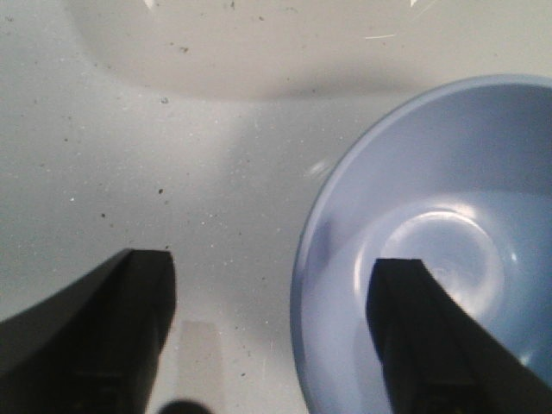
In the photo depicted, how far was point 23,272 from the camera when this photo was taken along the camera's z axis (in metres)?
0.164

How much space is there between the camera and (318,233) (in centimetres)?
13.2

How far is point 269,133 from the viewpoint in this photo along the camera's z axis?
0.176 meters

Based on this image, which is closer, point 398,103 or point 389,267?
point 389,267

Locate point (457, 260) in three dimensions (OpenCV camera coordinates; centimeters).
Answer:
(7.5, 3.0, 17.7)

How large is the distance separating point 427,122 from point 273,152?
0.064m

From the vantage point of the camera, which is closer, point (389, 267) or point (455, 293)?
point (389, 267)

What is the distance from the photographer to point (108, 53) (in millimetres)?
174

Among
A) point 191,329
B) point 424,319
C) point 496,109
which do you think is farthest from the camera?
point 191,329

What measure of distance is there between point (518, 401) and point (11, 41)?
0.201 meters

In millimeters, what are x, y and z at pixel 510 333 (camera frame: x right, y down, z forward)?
(93, 58, 170)

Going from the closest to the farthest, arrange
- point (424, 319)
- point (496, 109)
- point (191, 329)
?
1. point (424, 319)
2. point (496, 109)
3. point (191, 329)

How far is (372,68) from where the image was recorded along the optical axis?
0.182 meters

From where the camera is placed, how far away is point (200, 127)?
0.174 meters

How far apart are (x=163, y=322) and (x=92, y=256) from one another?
0.262 feet

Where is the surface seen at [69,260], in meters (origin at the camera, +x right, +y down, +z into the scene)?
(-0.081, 0.028, 0.166)

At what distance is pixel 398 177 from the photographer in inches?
6.25

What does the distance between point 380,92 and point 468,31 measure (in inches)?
1.92

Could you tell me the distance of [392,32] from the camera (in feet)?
0.606

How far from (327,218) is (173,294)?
5.4 centimetres

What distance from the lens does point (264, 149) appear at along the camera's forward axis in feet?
0.576

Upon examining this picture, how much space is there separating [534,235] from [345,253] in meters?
0.075
